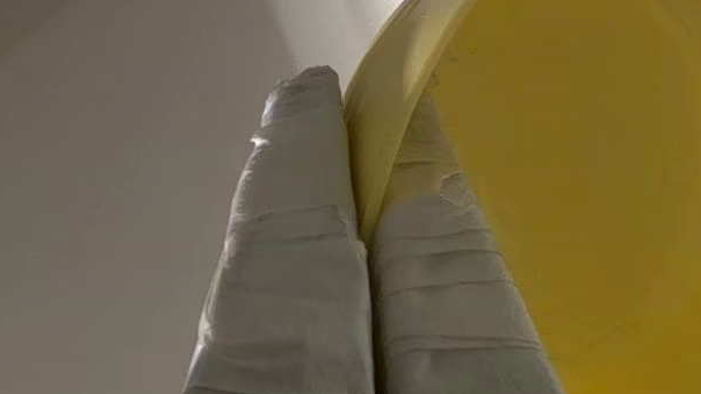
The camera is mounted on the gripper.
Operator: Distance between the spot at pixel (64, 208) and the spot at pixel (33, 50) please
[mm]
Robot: roughly 106mm
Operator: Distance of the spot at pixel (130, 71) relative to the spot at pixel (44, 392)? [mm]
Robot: roughly 218mm
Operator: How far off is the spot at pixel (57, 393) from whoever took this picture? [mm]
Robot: roughly 483mm
